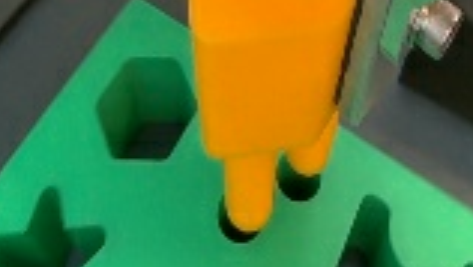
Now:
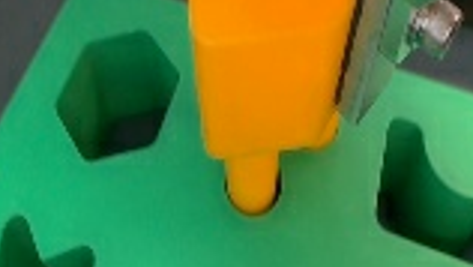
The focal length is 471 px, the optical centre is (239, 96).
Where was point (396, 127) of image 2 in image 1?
[369, 202]
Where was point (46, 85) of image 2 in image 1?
[90, 85]
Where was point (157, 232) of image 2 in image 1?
[157, 232]
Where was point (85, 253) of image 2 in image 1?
[99, 231]
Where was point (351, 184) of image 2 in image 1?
[320, 240]
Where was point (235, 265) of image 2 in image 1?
out of view
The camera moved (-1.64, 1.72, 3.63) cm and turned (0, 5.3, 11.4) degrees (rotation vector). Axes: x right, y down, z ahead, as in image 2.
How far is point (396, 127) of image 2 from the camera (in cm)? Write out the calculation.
In image 1: (369, 202)
Lens distortion: small, but non-square pixels can throw off triangulation
Depth by eye ≈ 19.1 cm
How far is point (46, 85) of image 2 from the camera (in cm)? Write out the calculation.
In image 1: (90, 85)
Lens distortion: small
With the camera's turn undone = (90, 85) rotated by (0, -5.3, -11.4) degrees = (42, 120)
Parallax in y = 120 - 85 = 35 px
Pixels from centre = 120 - 96 = 24 px
Depth = (focal length · move down - pixels from centre · move ahead) / parallax = (471 · 1.72 - 24 · 3.63) / 35 = (810.12 - 87.12) / 35 = 723 / 35 = 20.7 cm
